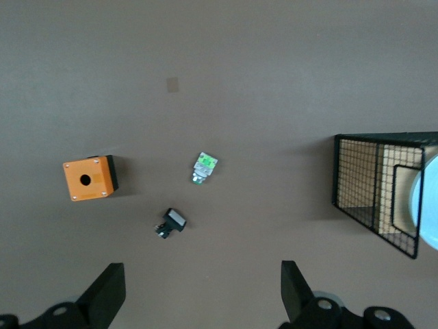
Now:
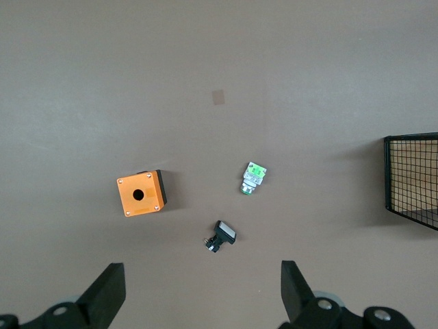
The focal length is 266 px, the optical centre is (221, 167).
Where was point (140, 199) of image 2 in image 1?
[87, 184]
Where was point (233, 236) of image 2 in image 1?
[182, 224]
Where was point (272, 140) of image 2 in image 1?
[225, 132]
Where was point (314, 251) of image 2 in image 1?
[261, 242]
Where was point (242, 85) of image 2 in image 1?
[197, 74]
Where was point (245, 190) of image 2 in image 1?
[195, 180]
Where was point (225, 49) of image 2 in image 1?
[181, 34]
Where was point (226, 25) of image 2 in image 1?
[183, 9]
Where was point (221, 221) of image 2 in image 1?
[171, 209]
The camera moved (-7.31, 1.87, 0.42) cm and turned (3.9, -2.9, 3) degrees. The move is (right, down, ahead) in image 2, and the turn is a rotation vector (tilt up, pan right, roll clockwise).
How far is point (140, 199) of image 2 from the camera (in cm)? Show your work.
Same point in image 1: (87, 184)
Lens distortion: small
With the camera's turn undone = (87, 184) rotated by (-3.9, 2.9, -3) degrees = (104, 208)
Shift in x = 104 − 140 = -36 px
Pixels from centre = 104 − 221 = -117 px
Depth = (focal length × move right − pixels from centre × move ahead) / shift = (266 × (-7.31) − (-117) × 0.42) / (-36) = (-1944.46 − (-49.14)) / (-36) = -1895.32 / (-36) = 52.6 cm
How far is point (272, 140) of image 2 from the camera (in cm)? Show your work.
Same point in image 1: (225, 132)
Lens distortion: small
With the camera's turn undone = (225, 132) rotated by (-3.9, 2.9, -3) degrees = (237, 150)
Shift in x = 237 − 272 = -35 px
Pixels from centre = 237 − 221 = 16 px
Depth = (focal length × move right − pixels from centre × move ahead) / shift = (266 × (-7.31) − 16 × 0.42) / (-35) = (-1944.46 − 6.72) / (-35) = -1951.18 / (-35) = 55.7 cm
